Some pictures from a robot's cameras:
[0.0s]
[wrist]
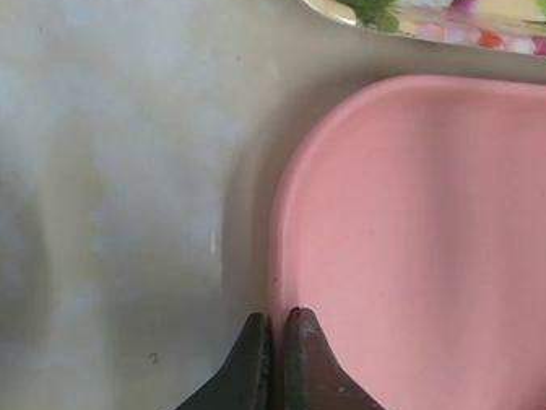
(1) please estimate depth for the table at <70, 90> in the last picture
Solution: Roughly 0.136 m.
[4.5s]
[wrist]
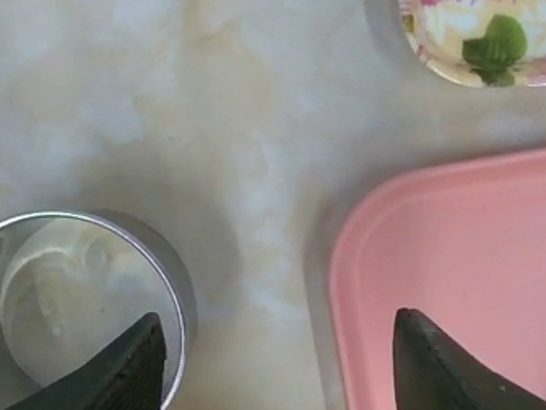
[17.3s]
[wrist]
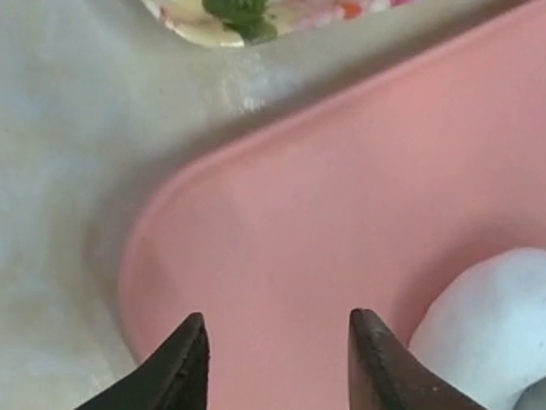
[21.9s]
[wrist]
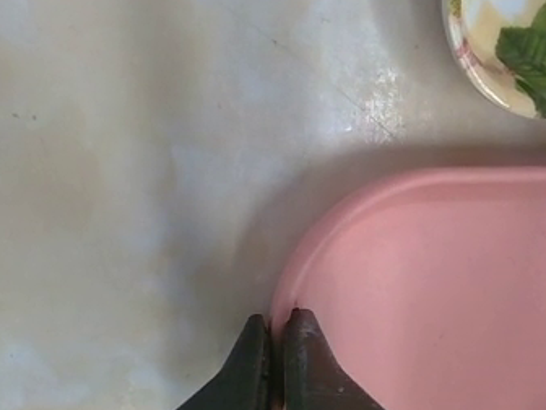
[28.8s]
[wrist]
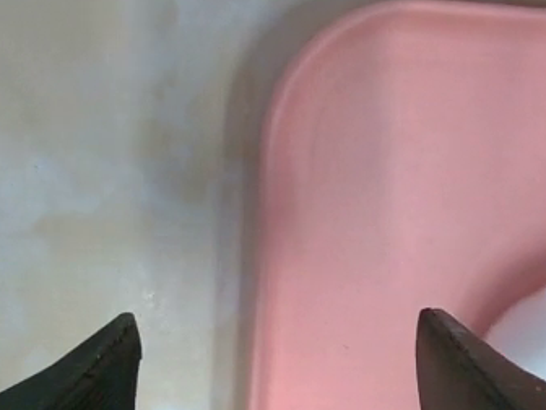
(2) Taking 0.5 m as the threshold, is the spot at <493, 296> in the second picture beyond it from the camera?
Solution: No.
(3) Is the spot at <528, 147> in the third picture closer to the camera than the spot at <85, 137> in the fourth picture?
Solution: No.
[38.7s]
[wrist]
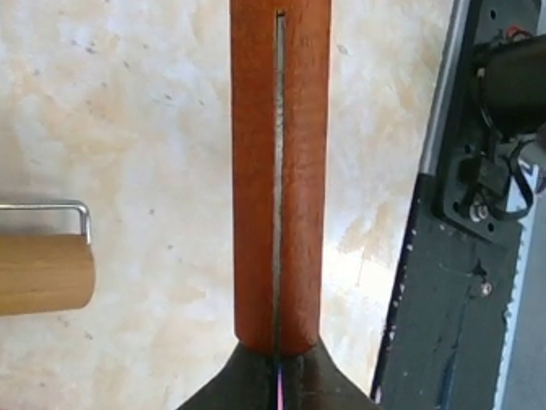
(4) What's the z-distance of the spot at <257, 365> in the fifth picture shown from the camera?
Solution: Roughly 0.195 m.
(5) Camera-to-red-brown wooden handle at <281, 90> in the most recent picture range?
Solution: Roughly 0.099 m.
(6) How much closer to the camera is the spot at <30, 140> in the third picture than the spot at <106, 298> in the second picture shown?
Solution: 0.060 m.
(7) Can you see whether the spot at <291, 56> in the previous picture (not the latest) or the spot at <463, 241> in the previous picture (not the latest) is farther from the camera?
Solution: The spot at <463, 241> in the previous picture (not the latest).
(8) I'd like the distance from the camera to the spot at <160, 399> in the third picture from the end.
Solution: Roughly 0.150 m.
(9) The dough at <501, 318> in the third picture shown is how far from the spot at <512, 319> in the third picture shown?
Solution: Roughly 0.003 m.
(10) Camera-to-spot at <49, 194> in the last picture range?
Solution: Roughly 0.288 m.
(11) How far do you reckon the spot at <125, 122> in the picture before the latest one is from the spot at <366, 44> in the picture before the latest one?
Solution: Roughly 0.061 m.
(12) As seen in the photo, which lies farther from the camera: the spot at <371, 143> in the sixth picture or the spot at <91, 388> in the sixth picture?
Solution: The spot at <371, 143> in the sixth picture.
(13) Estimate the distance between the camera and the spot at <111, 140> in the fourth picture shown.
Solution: Roughly 0.134 m.
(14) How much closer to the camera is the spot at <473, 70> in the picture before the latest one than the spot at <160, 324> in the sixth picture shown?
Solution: 0.138 m.
